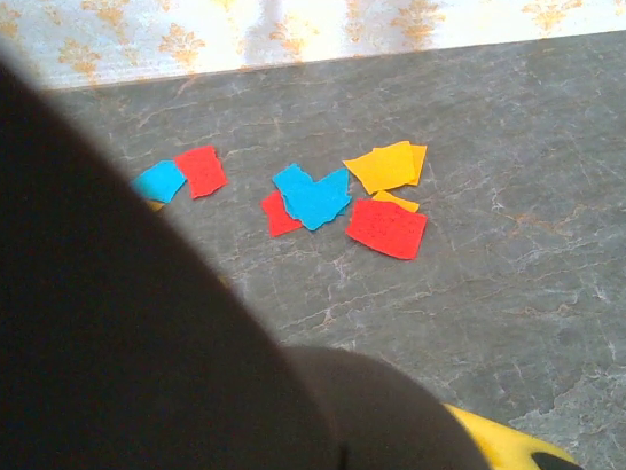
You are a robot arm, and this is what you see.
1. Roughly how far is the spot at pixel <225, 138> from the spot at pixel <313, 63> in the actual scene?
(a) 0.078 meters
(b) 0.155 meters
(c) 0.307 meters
(b) 0.155 meters
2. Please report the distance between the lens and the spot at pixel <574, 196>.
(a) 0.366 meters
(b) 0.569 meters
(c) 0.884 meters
(a) 0.366 meters
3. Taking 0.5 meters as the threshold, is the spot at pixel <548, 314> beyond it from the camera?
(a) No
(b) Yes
(a) No
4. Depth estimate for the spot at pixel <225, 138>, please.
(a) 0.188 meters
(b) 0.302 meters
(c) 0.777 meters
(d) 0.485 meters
(d) 0.485 meters
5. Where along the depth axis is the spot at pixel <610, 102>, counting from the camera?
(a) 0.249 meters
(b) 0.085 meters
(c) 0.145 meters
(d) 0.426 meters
(d) 0.426 meters
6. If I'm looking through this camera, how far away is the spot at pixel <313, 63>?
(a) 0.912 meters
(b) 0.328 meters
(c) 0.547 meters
(c) 0.547 meters
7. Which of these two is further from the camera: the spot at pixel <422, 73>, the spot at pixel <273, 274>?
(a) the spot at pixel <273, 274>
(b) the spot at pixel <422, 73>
(b) the spot at pixel <422, 73>
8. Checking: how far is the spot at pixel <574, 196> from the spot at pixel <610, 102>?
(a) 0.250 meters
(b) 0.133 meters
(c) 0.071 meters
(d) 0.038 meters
(b) 0.133 meters
